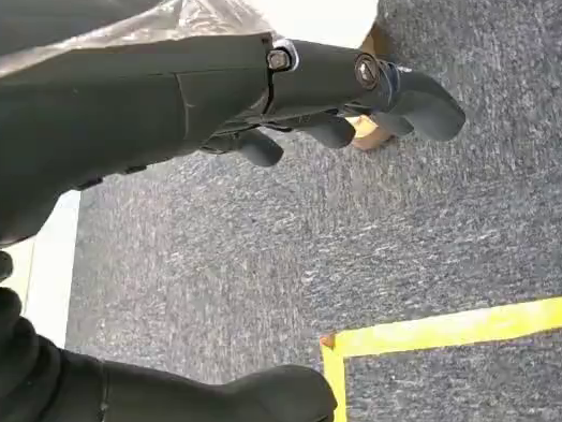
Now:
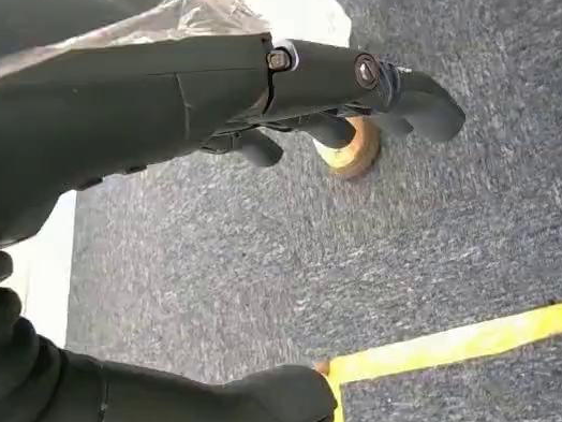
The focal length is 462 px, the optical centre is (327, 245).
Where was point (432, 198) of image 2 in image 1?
[453, 175]
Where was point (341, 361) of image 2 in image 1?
[347, 335]
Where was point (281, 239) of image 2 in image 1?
[293, 208]
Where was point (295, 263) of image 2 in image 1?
[306, 233]
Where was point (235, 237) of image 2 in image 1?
[245, 202]
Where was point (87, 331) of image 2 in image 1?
[92, 287]
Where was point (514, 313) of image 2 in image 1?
[529, 299]
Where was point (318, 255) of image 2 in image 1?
[329, 226]
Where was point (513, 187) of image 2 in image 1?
[539, 170]
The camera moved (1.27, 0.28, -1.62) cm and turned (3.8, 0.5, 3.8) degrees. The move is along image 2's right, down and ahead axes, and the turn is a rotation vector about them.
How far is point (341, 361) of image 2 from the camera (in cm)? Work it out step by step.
In image 1: (347, 335)
Lens distortion: small
With the camera's turn undone = (347, 335) rotated by (-3.8, -0.5, -3.8) degrees = (350, 366)
Disparity in x = 350 - 341 = 9 px, too small to triangulate
Estimated depth ≈ 70.8 cm
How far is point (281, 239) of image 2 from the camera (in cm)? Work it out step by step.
In image 1: (293, 208)
Lens distortion: small
With the camera's turn undone = (293, 208) rotated by (-3.8, -0.5, -3.8) degrees = (288, 241)
Disparity in x = 288 - 281 = 7 px, too small to triangulate
Estimated depth ≈ 83.7 cm
